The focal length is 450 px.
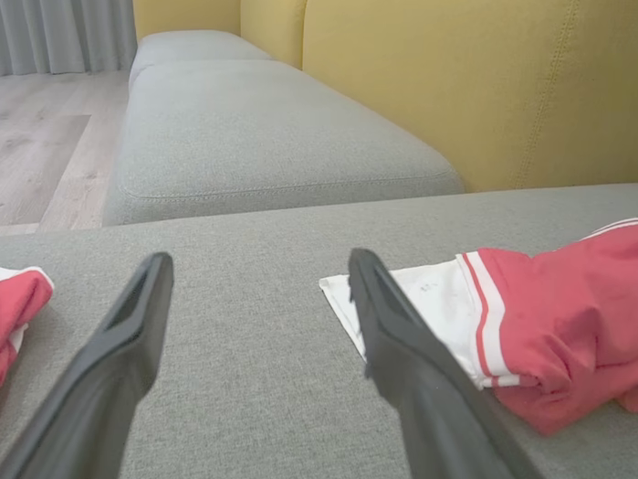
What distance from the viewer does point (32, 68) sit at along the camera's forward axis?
3125 mm

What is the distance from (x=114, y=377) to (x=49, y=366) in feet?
0.774

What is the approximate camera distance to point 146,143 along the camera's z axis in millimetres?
722

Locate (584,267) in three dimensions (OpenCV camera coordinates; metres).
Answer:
(0.146, 0.015, 0.267)

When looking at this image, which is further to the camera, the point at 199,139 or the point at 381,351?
the point at 199,139

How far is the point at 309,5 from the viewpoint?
1.486 meters

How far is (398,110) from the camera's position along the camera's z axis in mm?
990

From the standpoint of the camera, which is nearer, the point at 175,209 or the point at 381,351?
the point at 381,351

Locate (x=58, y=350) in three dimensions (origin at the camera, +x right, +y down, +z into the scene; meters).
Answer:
(-0.166, 0.072, 0.267)

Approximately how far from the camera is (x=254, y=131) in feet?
2.438

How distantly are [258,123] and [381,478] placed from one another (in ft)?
2.149

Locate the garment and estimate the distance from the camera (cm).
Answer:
(596, 317), 24.4 cm

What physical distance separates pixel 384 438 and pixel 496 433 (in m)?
0.188

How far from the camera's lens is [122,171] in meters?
0.654

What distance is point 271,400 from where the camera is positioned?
0.251 m

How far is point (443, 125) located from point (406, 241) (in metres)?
0.501

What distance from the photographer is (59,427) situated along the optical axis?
5.8 centimetres

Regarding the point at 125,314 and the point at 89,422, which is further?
the point at 125,314
